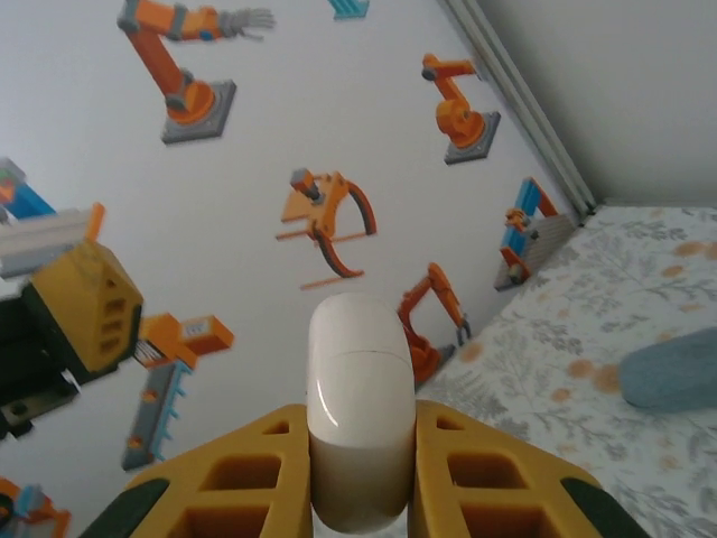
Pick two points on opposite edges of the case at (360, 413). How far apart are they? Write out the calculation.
Real size ≈ 1.9 cm
Edges: (307, 413), (415, 413)
Size in the image = 415 − 307 = 108 px
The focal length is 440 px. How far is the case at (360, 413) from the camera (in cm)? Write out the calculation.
Depth = focal length × real size / size in the image = 440 × 1.9 / 108 = 7.7 cm
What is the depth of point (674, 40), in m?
0.518
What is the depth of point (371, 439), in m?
0.074
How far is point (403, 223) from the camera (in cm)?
70.8
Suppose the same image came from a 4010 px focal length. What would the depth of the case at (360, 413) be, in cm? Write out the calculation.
Depth = focal length × real size / size in the image = 4010 × 1.9 / 108 = 70.5 cm
